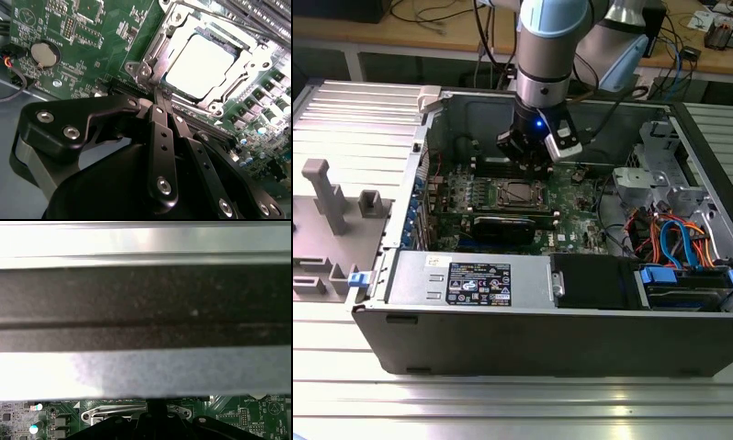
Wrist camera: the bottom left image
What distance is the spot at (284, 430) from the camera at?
About 168 millimetres from the camera.
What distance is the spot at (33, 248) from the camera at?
About 206 millimetres from the camera.
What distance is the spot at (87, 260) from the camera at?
About 207 millimetres from the camera.
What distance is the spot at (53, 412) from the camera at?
About 167 millimetres from the camera.
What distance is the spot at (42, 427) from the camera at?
About 166 millimetres from the camera.
